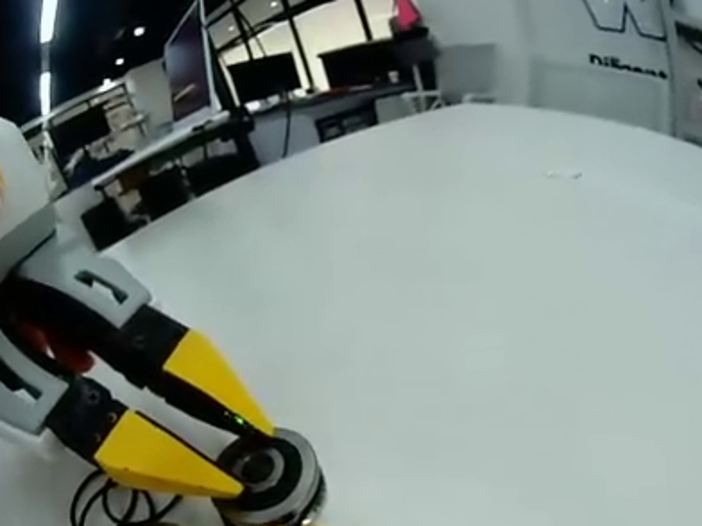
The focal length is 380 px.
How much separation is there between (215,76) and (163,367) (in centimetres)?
59.8

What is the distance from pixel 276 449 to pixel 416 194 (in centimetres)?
30.6

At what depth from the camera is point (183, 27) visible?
0.59 meters

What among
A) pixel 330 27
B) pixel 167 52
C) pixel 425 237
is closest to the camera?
pixel 425 237

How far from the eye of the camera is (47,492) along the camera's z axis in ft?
0.41

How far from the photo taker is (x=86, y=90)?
3318 millimetres

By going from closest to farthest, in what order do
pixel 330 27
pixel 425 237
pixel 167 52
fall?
1. pixel 425 237
2. pixel 167 52
3. pixel 330 27

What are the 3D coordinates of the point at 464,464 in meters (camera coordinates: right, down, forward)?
(0.046, 0.073, 0.124)

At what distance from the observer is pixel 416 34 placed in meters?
1.88

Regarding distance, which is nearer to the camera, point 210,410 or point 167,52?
point 210,410

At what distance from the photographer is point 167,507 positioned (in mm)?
119

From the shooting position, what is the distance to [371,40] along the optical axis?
2.64 m

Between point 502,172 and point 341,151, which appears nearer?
point 502,172

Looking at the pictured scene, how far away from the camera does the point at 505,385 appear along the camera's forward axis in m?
0.15

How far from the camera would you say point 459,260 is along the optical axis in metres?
0.25

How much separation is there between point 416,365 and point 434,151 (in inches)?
16.52

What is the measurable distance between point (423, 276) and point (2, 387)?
229 mm

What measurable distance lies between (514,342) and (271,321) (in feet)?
0.47

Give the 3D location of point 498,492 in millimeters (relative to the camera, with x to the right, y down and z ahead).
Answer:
(57, 78, 110)

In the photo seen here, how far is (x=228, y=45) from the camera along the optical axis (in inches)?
138.96

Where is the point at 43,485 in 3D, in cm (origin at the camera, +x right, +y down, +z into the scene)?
(-16.9, 11.6, 12.9)

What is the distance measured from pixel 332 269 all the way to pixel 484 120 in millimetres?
610

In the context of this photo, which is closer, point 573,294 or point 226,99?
point 573,294
